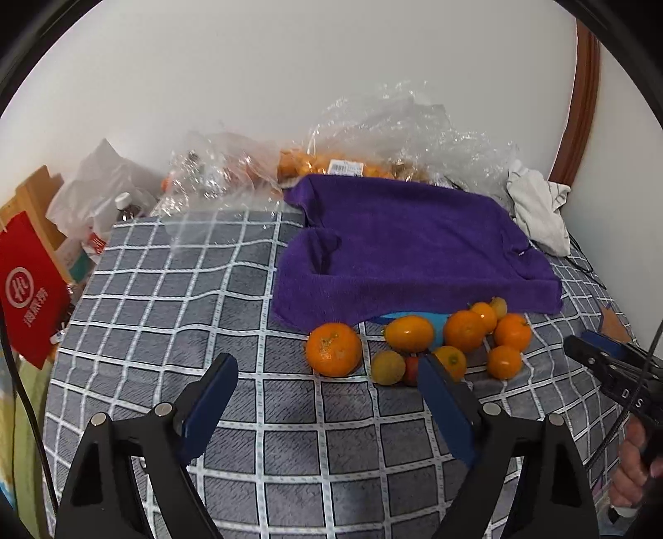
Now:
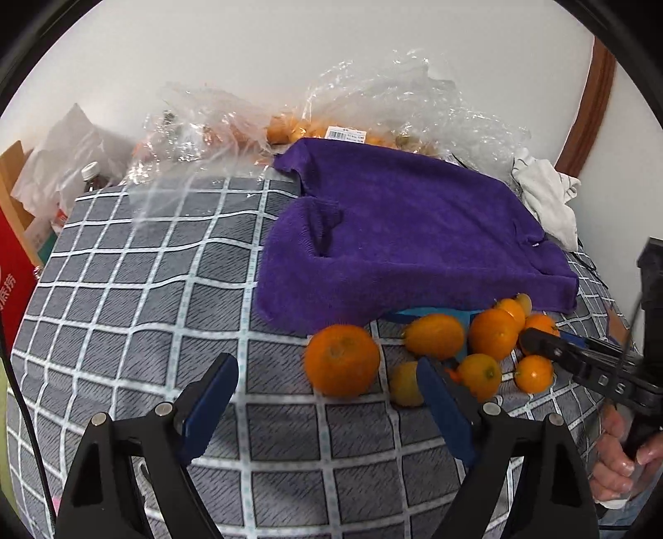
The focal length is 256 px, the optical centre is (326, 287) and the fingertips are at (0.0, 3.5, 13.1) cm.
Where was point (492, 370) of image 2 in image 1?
[456, 357]
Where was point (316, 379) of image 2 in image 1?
[314, 363]
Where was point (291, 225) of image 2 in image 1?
[298, 251]
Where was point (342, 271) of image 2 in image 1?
[338, 285]
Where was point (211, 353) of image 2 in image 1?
[238, 346]
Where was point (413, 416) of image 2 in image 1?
[390, 394]
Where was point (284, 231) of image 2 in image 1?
[292, 256]
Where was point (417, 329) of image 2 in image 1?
[393, 327]
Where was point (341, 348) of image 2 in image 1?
[331, 339]
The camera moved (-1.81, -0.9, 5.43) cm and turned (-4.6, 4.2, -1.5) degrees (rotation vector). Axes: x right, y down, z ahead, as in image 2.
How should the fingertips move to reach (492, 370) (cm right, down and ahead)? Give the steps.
In image 1: (456, 357)
Lens distortion: too large to triangulate
Depth ≈ 12.6 cm
Right of the camera ≈ 10.1 cm
Down from the camera ≈ 5.1 cm
From the fingertips = (right, down, depth) - fingertips = (10.1, 5.1, 12.6) - (0.0, 3.5, 13.1) = (10.1, 1.6, -0.5) cm
If I closed now, would that point be between the fingertips? no
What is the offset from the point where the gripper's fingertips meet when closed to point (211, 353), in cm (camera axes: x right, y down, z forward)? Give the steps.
In image 1: (238, 346)
Lens distortion: noticeable, but triangulation still works here
Without the rotation = (238, 346) rotated by (4.6, -4.2, 1.5) degrees = (217, 323)
Shift in y = 323 - 353 = -30 px
Pixels from centre = 323 - 287 = 36 px
Depth = (focal length × move down - pixels from centre × move ahead) / shift = (256 × (-0.9) - 36 × 5.43) / (-30) = (-230.4 - 195.48) / (-30) = -425.88 / (-30) = 14.2 cm
Right of the camera ≈ -7.1 cm
Down from the camera ≈ 4.1 cm
From the fingertips = (right, down, depth) - fingertips = (-7.1, 4.1, 14.2) - (0.0, 3.5, 13.1) = (-7.1, 0.6, 1.1) cm
If I closed now, would that point be between the fingertips? no
